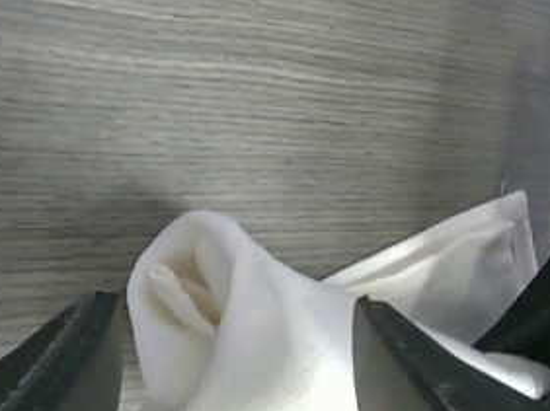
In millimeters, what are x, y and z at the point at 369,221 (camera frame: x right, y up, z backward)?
(28, -5, -229)

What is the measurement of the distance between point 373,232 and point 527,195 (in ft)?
0.239

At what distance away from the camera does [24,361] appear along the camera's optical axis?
0.344 ft

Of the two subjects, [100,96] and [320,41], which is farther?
[320,41]

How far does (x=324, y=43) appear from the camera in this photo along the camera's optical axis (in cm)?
20.8

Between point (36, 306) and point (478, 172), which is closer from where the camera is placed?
point (36, 306)

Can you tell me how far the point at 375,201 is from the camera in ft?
0.750

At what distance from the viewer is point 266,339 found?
6.83 inches

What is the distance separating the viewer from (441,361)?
0.354ft

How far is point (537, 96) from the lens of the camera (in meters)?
0.264

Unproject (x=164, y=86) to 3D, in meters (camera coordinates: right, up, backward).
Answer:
(-0.026, 0.028, -0.182)

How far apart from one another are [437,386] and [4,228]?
0.107 meters

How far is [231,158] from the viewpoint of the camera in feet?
0.646

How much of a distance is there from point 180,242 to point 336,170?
5.7 cm

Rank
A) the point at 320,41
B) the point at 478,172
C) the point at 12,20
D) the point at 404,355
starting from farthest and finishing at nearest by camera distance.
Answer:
the point at 478,172 → the point at 320,41 → the point at 12,20 → the point at 404,355

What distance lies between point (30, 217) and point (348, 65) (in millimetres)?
96

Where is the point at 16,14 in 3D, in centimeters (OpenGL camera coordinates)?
(-5.4, 4.0, -16.0)

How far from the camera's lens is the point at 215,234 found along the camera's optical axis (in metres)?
0.178

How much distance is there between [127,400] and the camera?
0.191 m

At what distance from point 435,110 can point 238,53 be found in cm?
7.4

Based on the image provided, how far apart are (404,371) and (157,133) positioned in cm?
10.0

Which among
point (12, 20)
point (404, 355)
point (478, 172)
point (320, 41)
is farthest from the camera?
point (478, 172)
